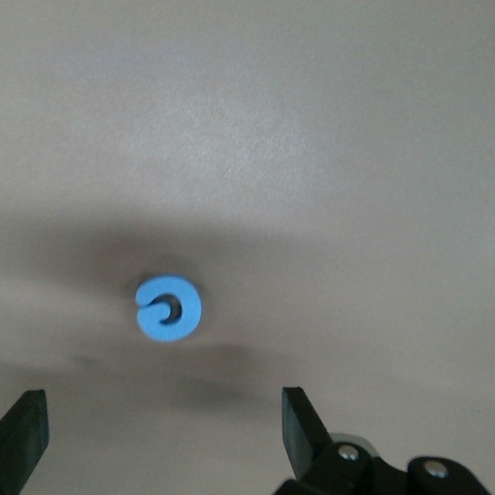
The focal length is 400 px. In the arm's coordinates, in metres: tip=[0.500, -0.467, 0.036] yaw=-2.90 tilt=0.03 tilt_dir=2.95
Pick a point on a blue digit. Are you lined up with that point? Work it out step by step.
Blue digit: pixel (156, 322)
Going straight down, the gripper lands at: (168, 349)
Offset right in the picture ≈ -0.006 m
Offset up in the picture ≈ 0.018 m
Picture right, in the arm's axes = (cos(yaw), sin(yaw)) = (cos(-2.90), sin(-2.90)) = (-0.971, -0.239)
Picture up, in the arm's axes = (-sin(yaw), cos(yaw)) = (0.239, -0.971)
Move = offset right × picture right + offset up × picture up = -0.006 × (-0.971, -0.239) + 0.018 × (0.239, -0.971) = (0.010, -0.016) m
Goal = tip + move = (0.500, -0.467) + (0.010, -0.016) = (0.510, -0.483) m
Distance to move = √(0.010² + (-0.016)²) = 0.019 m
Lined up (within 0.02 m)? 0.019 < 0.02, so yes
